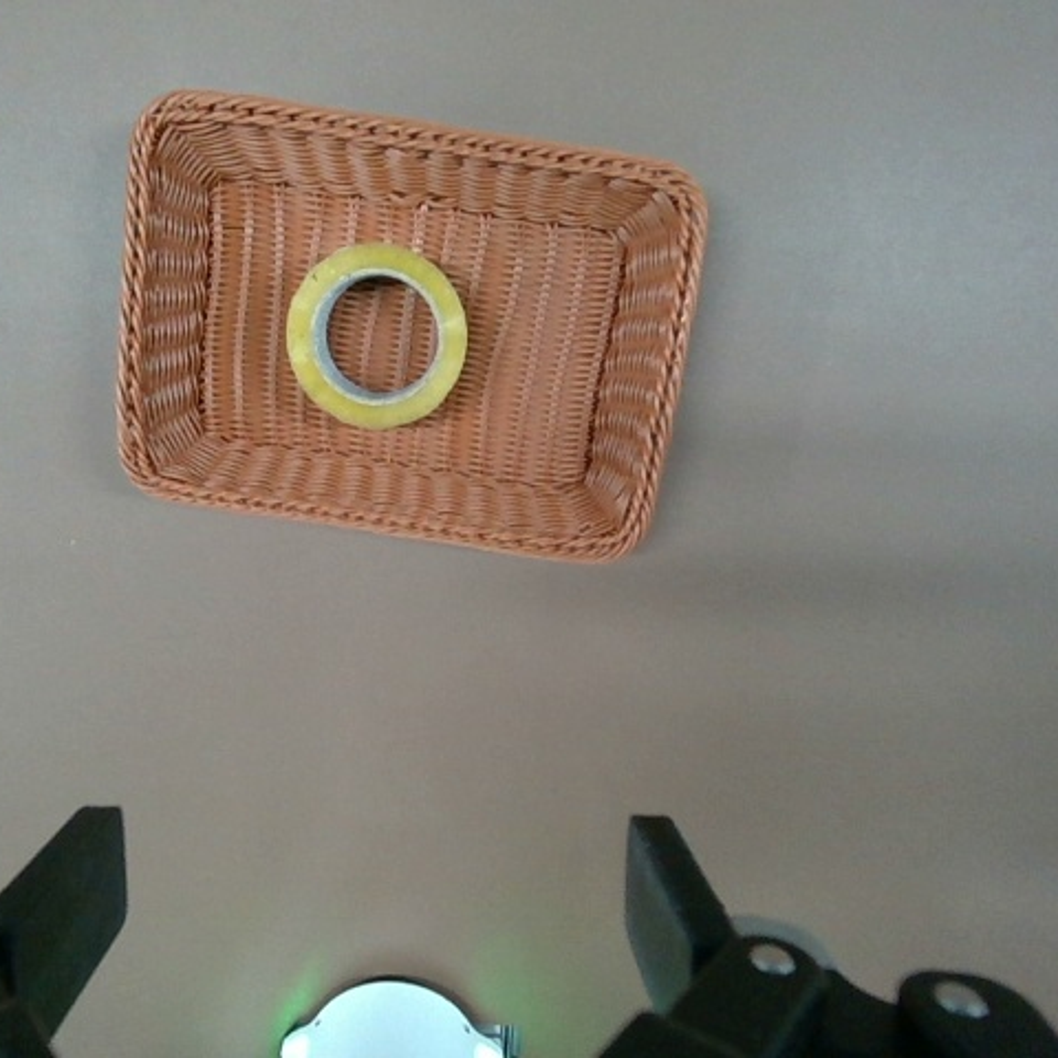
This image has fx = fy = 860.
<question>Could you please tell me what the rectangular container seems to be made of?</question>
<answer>It seems to be made of woven wicker or wicker-like strands.</answer>
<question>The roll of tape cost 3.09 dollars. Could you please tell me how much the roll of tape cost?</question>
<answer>The roll of tape cost 3.09 dollars.</answer>
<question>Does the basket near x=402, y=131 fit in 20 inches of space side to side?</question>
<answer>yes</answer>
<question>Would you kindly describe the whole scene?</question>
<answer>A reddish-brown woven basket sits on a plain grey-brown surface, with a roll of yellowish tape lying inside it. Dark gripper fingers reach in from the lower left and lower right. Between them, at the bottom edge, is a rounded whitish object with a faint green glow beside it.</answer>
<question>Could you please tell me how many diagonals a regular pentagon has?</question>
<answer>A regular pentagon has five diagonals.</answer>
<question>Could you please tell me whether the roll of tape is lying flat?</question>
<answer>Yes, the roll of tape is lying flat.</answer>
